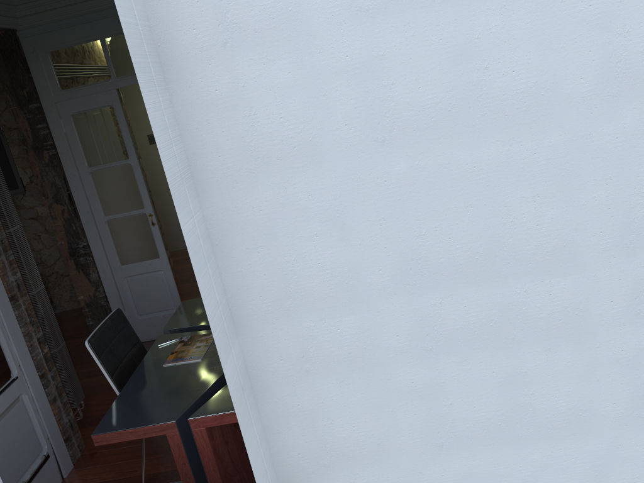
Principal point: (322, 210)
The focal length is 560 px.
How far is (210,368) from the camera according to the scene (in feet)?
9.33

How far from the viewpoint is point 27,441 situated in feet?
10.2

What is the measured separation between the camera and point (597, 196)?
5.20 feet

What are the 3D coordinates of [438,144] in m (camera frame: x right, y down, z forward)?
(0.33, -0.19, 1.56)

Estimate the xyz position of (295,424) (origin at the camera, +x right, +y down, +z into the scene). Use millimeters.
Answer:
(-87, 701, 1821)

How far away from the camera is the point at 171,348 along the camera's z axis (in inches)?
125

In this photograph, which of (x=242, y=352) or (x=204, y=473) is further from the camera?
(x=204, y=473)

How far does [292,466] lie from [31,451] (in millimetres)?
2032

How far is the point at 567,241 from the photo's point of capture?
162 cm

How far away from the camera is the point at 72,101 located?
446cm

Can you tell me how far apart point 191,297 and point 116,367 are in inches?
112

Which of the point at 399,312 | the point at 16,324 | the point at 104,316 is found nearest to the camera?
the point at 399,312

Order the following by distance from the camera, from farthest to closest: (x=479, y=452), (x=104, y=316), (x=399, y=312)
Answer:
(x=104, y=316)
(x=479, y=452)
(x=399, y=312)

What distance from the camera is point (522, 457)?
182 centimetres

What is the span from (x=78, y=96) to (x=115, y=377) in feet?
8.14

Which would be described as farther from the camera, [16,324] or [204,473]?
[16,324]

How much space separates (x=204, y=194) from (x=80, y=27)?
3361mm

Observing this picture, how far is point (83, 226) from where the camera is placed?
4.74 metres

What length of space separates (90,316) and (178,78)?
158 inches

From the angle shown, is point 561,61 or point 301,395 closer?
point 561,61

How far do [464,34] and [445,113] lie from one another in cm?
21

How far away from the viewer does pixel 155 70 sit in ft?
4.88

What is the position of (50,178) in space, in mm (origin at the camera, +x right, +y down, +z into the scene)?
(-2266, -268, 4650)
